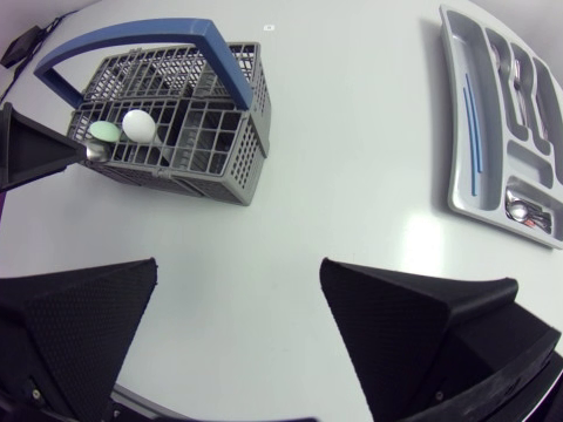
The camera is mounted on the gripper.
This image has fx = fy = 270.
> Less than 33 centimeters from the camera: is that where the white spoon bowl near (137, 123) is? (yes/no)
yes
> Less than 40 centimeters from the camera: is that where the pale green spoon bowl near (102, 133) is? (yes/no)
yes
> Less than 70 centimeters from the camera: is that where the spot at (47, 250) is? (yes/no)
yes
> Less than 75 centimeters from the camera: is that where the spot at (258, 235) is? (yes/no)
yes
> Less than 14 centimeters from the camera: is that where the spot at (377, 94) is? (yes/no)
no
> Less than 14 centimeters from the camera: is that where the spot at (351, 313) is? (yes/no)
yes
